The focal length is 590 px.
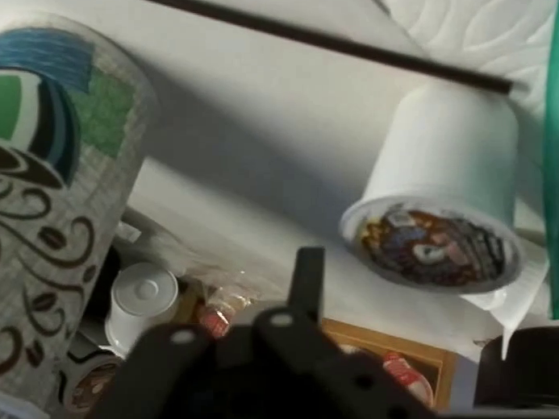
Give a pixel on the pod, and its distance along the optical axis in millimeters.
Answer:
(452, 141), 149 millimeters

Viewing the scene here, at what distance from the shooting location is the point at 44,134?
179mm

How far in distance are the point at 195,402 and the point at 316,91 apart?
0.371 ft

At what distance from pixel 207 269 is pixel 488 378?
0.165 metres

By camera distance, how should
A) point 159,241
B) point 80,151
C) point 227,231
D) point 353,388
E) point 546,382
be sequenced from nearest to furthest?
point 353,388, point 80,151, point 546,382, point 227,231, point 159,241

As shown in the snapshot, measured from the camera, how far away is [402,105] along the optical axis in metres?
0.174

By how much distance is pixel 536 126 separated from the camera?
0.169m

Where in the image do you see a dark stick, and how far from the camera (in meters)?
(310, 37), 0.169 meters

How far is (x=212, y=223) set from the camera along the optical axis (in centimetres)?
29.9

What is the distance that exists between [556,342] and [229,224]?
16.3cm

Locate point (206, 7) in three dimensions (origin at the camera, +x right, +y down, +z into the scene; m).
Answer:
(-0.021, -0.058, 0.173)

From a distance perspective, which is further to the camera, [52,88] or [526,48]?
[52,88]

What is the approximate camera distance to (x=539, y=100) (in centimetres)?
16.1

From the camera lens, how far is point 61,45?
19.5 centimetres

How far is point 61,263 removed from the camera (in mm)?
174

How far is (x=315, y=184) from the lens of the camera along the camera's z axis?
235 millimetres

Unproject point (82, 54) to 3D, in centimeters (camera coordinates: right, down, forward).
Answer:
(-6.2, -4.9, 19.6)

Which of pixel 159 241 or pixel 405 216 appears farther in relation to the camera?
pixel 159 241

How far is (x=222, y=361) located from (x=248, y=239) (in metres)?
0.185
